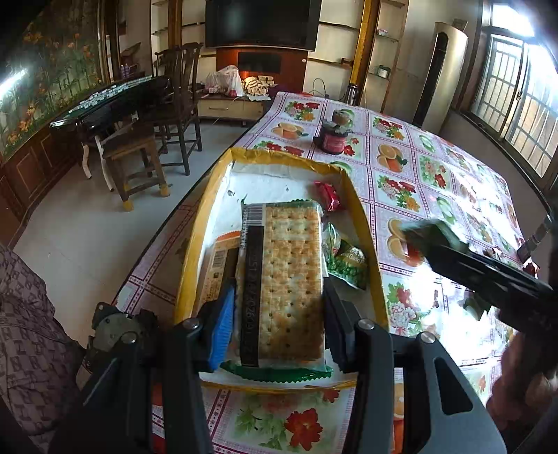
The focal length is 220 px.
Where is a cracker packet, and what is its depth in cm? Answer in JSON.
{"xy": [278, 331], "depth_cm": 9.5}
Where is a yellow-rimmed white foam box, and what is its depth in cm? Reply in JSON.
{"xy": [253, 175], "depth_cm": 32.4}
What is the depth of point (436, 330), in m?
0.191
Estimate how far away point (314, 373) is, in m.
0.090
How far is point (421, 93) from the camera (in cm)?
152.6
